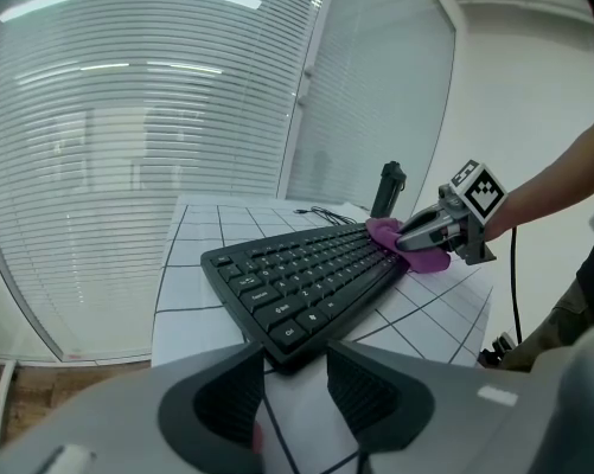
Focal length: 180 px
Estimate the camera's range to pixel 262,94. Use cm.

~46.0 cm

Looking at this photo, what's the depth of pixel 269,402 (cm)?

~7.7 cm

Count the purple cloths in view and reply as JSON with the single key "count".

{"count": 1}

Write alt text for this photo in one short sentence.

A gripper wipes a black keyboard with a purple cloth on a white table with a black grid.

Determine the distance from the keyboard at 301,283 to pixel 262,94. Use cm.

~56.9 cm

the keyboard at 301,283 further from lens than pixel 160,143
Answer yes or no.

no

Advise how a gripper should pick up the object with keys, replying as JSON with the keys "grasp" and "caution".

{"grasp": "close the fingers on its outer frame, across the thin edge", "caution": "avoid pressing the keys and keep it level, minding any cable"}

